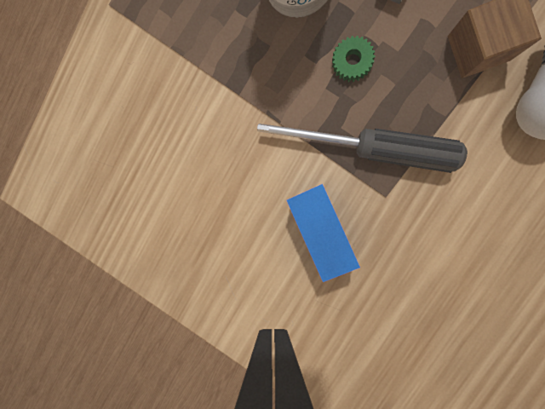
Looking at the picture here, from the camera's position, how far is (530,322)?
0.226 metres

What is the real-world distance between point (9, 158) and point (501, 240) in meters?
1.613

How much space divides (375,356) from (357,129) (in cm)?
18.8

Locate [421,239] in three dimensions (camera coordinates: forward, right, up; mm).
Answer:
(237, 119, -28)

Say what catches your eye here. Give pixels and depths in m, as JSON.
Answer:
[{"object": "gear", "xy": [352, 48], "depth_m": 0.230}, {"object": "screwdriver", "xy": [391, 146], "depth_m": 0.215}, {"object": "block", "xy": [323, 233], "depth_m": 0.210}]

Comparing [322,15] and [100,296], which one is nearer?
[322,15]

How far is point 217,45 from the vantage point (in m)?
0.257

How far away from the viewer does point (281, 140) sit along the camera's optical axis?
25.3 centimetres

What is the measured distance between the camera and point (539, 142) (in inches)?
8.68

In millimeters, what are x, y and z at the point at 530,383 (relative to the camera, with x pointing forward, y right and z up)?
(228, 199, -137)

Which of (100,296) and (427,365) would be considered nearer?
(427,365)

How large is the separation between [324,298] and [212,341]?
0.111 metres

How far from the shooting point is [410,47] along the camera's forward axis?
231mm

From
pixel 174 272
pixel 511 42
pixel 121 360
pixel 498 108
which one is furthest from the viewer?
pixel 121 360

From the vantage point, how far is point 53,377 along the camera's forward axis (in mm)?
1221

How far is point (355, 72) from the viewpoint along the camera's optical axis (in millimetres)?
230

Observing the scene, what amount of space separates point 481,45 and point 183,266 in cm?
28.2

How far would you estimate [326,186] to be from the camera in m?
0.248
